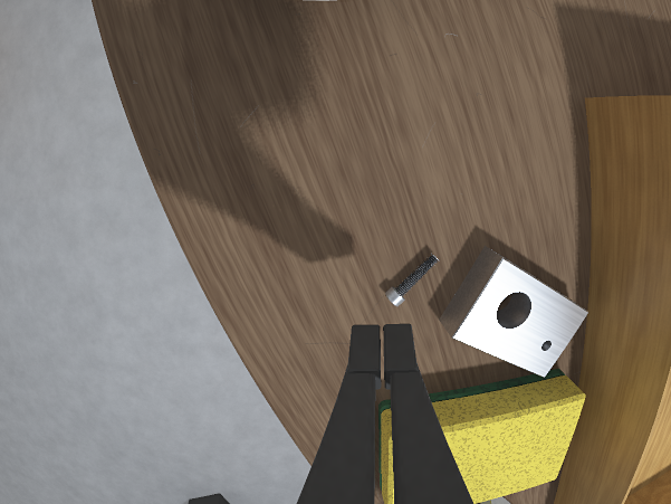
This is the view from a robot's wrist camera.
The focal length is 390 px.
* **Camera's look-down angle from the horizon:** 73°
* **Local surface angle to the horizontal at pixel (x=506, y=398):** 90°
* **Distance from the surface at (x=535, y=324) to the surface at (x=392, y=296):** 7 cm
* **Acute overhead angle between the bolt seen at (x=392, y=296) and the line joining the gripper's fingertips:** 43°
